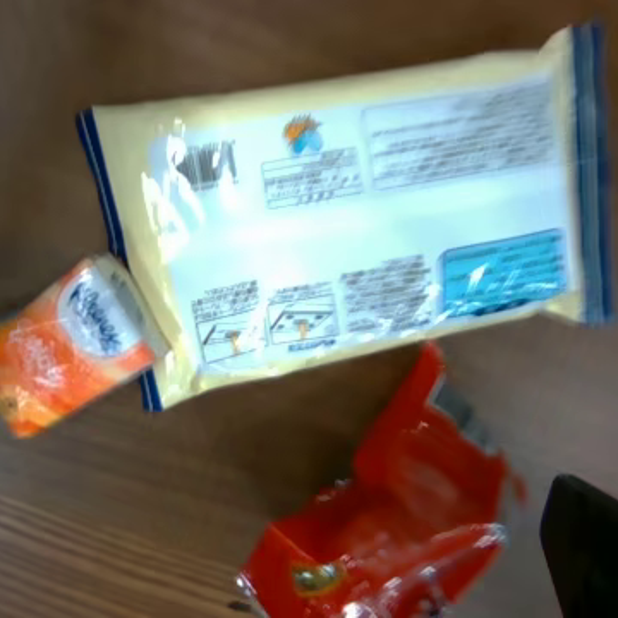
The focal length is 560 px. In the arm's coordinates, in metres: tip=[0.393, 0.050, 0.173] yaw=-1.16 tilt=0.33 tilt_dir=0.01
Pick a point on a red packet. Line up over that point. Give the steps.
Red packet: at (388, 546)
Where the gripper would land: (216, 330)
Gap right in the image ≈ 0.073 m
Gap up in the image ≈ -0.092 m
Image right, in the arm's axes = (cos(yaw), sin(yaw)) = (cos(-1.16), sin(-1.16)) = (0.399, -0.917)
Image up, in the arm's axes = (-sin(yaw), cos(yaw)) = (0.917, 0.399)
Move = gap right × image right + gap up × image up = 0.073 × (0.399, -0.917) + (-0.092) × (0.917, 0.399) = (-0.055, -0.104) m
New position = tip + move = (0.393, 0.050) + (-0.055, -0.104) = (0.338, -0.054) m
Distance to move = √((-0.055)² + (-0.104)²) = 0.118 m
Lined up to begin with (within 0.02 m)? 0.118 ≥ 0.02, so no
